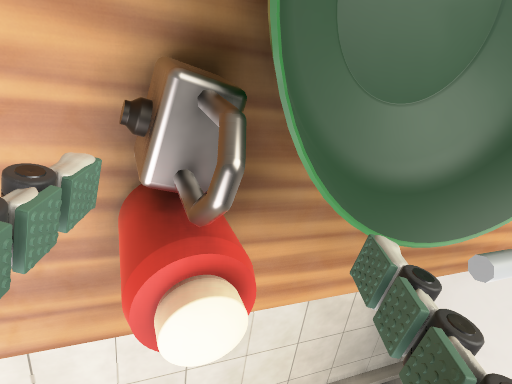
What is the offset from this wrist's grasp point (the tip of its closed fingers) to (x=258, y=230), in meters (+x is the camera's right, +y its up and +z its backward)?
(0.012, -0.033, -0.251)

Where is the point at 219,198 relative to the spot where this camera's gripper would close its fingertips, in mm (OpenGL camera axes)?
(-11, 9, -32)

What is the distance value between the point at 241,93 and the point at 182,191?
0.082 metres

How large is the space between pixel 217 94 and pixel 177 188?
70 millimetres

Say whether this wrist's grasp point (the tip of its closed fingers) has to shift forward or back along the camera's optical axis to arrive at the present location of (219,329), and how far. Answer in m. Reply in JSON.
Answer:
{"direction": "forward", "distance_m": 0.068}

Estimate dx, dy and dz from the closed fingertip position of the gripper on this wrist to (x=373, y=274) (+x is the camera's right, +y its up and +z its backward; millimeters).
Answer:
(57, -22, 9)

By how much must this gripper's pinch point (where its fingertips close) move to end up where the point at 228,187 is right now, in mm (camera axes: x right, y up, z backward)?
(-6, 14, -30)

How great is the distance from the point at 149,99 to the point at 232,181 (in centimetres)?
11.7

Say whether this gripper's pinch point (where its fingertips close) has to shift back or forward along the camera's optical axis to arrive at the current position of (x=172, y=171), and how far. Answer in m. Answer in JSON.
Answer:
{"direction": "forward", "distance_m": 0.101}

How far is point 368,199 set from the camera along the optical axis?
330 millimetres

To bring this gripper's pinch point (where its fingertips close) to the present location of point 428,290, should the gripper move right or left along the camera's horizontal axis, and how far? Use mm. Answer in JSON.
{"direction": "right", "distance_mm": 70}

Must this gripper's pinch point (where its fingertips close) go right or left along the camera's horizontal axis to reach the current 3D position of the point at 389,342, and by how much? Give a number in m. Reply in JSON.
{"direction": "right", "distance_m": 0.055}

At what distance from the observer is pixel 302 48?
0.955 feet

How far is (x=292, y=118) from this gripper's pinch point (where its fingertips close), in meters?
0.093

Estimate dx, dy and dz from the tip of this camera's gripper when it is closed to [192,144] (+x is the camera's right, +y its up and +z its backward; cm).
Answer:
(-3.7, 4.6, -9.7)

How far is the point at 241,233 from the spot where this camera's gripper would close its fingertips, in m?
0.247

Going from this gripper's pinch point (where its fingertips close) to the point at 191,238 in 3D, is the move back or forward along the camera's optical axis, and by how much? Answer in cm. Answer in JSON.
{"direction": "forward", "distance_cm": 8.3}

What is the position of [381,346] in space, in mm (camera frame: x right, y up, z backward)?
(802, -987, -2192)

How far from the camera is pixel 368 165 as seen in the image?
0.365m

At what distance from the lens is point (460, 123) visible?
406 millimetres
